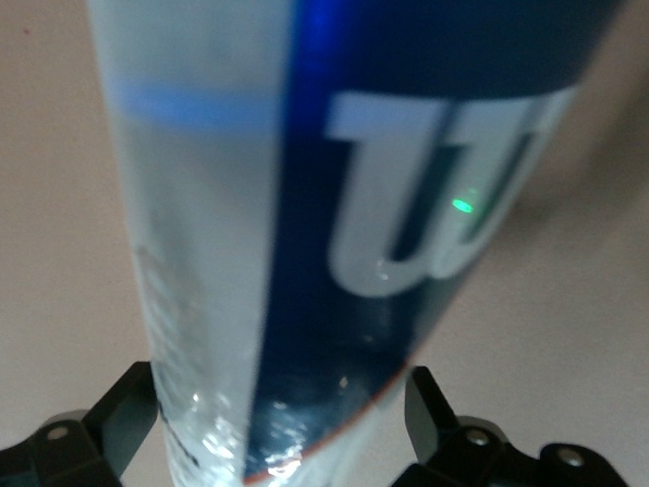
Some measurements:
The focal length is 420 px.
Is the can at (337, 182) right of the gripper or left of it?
Right
